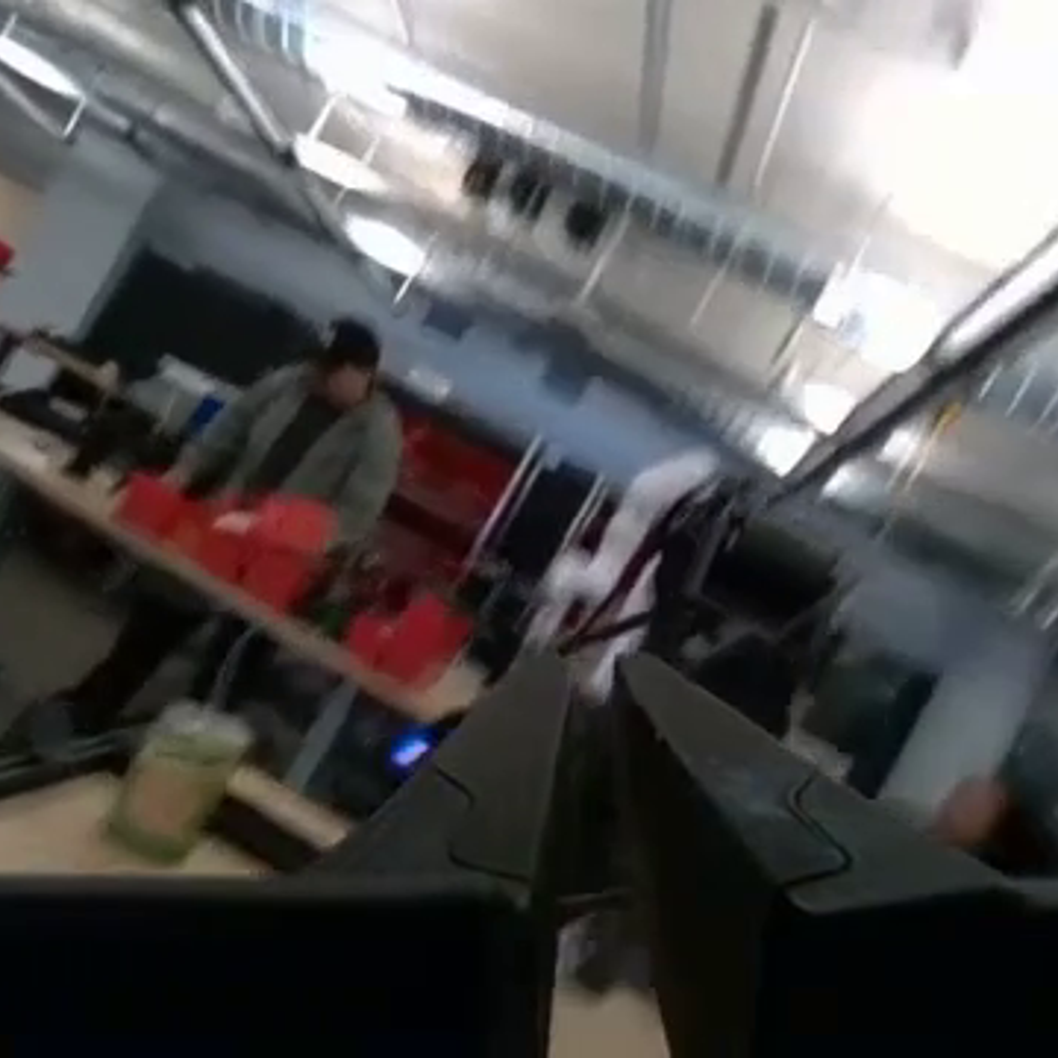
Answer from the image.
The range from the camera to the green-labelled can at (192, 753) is 69.0 cm.
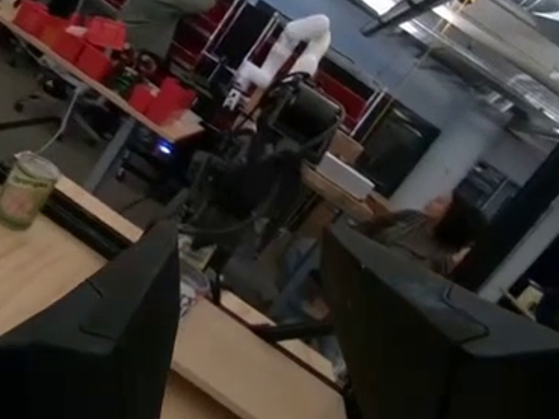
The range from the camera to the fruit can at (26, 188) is 73.3 cm.
